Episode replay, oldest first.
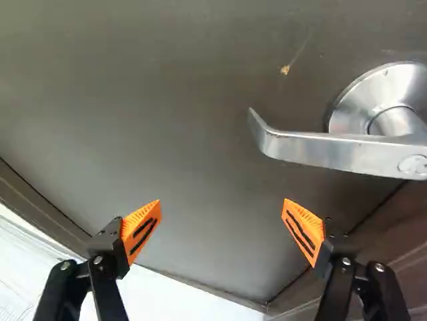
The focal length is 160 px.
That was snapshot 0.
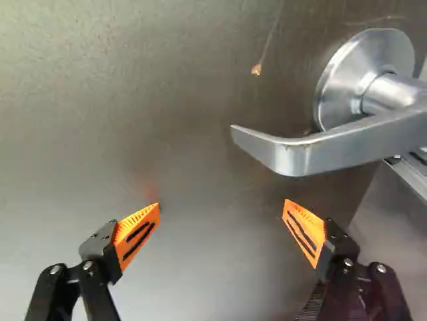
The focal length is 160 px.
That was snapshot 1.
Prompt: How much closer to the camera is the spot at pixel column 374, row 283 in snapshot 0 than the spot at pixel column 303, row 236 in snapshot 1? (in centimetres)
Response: 4.7 cm

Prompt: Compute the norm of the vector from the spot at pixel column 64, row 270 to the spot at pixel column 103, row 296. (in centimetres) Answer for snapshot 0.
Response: about 3.7 cm

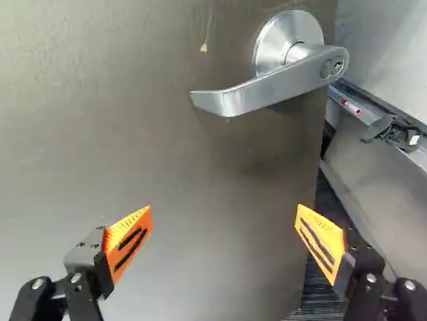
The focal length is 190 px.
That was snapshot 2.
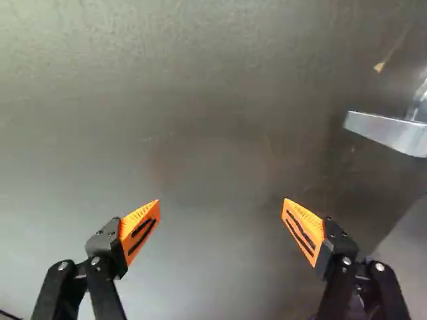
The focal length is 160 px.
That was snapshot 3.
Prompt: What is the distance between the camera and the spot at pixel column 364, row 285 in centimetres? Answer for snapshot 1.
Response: about 9.8 cm

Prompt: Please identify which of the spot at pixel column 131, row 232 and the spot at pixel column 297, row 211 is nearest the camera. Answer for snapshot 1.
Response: the spot at pixel column 131, row 232

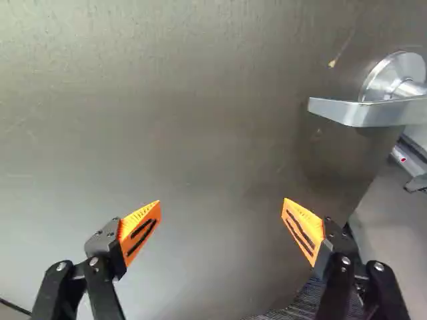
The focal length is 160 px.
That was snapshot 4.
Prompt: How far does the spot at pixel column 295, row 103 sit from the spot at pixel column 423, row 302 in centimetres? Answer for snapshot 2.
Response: about 26.7 cm

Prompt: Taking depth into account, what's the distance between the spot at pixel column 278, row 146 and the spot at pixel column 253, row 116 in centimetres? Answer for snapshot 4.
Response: about 6.2 cm

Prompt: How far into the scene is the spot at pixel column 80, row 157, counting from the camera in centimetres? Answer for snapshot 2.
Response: about 23.2 cm

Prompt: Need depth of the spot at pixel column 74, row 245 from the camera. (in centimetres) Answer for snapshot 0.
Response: about 72.6 cm

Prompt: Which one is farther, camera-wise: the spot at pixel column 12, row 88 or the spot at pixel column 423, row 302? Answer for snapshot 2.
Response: the spot at pixel column 12, row 88

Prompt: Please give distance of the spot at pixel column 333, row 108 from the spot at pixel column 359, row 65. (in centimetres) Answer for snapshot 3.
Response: about 4.6 cm

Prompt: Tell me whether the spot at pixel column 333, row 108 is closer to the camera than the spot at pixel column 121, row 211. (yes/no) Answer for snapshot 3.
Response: yes

